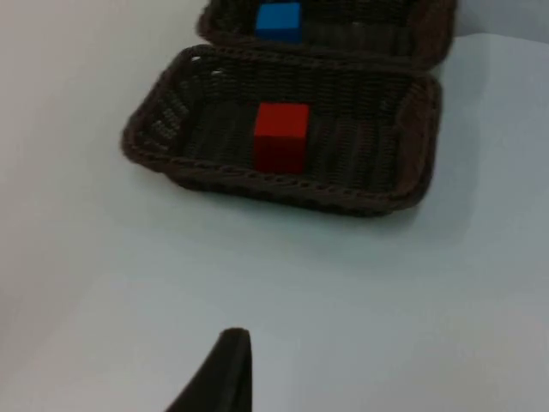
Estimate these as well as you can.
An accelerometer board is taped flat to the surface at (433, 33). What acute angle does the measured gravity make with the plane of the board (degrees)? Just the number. 27
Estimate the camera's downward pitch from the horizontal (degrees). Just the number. 48
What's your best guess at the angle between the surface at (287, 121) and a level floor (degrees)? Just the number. 1
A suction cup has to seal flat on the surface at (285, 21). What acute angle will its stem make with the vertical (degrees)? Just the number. 6
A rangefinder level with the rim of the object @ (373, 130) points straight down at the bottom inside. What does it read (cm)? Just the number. 5
